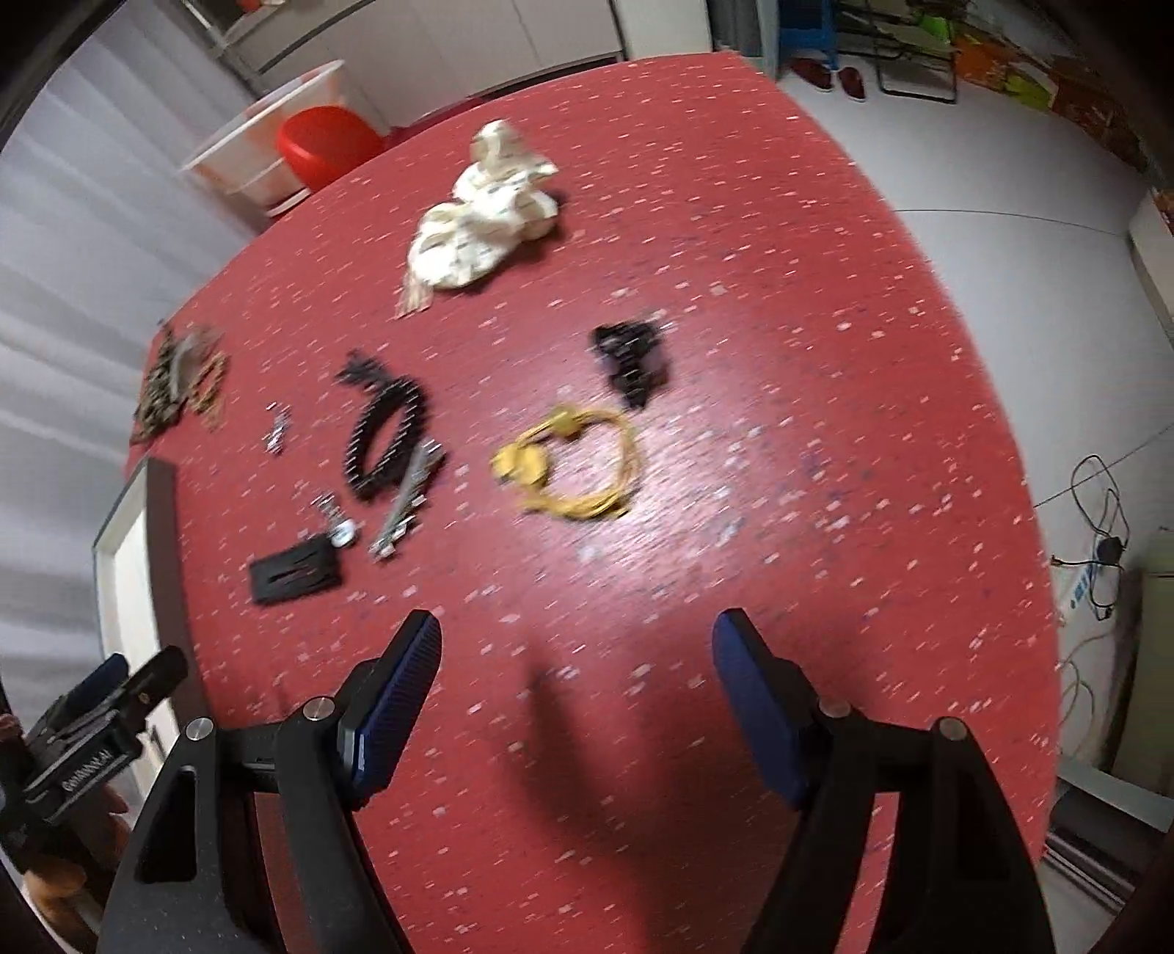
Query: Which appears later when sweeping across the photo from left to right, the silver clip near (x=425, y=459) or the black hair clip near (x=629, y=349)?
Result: the black hair clip
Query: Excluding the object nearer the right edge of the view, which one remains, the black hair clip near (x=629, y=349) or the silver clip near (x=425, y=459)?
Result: the silver clip
